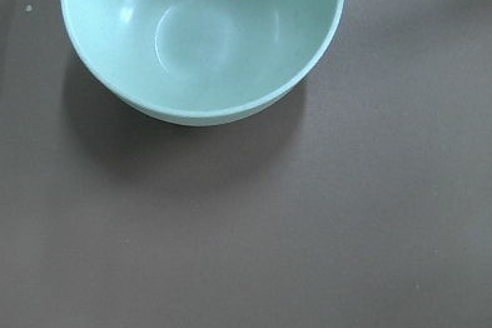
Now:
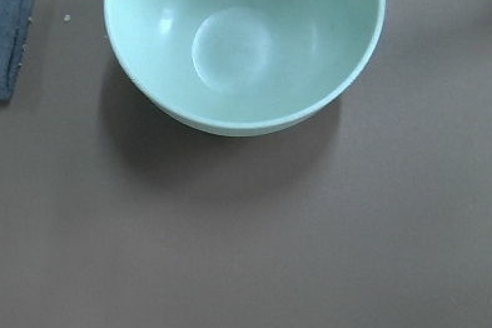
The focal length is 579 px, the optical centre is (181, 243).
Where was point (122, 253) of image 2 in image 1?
[85, 246]
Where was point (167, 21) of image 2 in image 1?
[128, 11]
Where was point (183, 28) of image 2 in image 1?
[145, 17]
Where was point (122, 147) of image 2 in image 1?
[85, 138]
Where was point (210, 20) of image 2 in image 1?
[173, 9]
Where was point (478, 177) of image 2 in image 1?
[444, 165]
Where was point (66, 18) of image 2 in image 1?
[28, 8]
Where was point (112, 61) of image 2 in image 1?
[72, 52]
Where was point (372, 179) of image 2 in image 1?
[337, 168]
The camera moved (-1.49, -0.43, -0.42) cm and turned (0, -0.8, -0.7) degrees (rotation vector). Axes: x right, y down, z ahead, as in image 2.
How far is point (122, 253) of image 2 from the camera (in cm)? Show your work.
Match in image 1: (85, 246)
Lens distortion: small
Corrected for the turn = (85, 246) rotated by (0, 0.8, 0.7) degrees = (93, 245)
Parallax in x = 93 − 122 = -29 px
Pixels from centre = 93 − 181 = -88 px
Depth = (focal length × move right − pixels from centre × move ahead) ÷ parallax = (579 × (-1.49) − (-88) × (-0.42)) ÷ (-29) = (-862.71 − 36.96) ÷ (-29) = -899.67 ÷ (-29) = 31.0 cm
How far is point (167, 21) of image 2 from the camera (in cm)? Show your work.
Match in image 1: (128, 11)
Lens distortion: small
Corrected for the turn = (128, 11) rotated by (0, 0.8, 0.7) degrees = (139, 11)
Parallax in x = 139 − 167 = -28 px
Pixels from centre = 139 − 181 = -42 px
Depth = (focal length × move right − pixels from centre × move ahead) ÷ parallax = (579 × (-1.49) − (-42) × (-0.42)) ÷ (-28) = (-862.71 − 17.64) ÷ (-28) = -880.35 ÷ (-28) = 31.4 cm
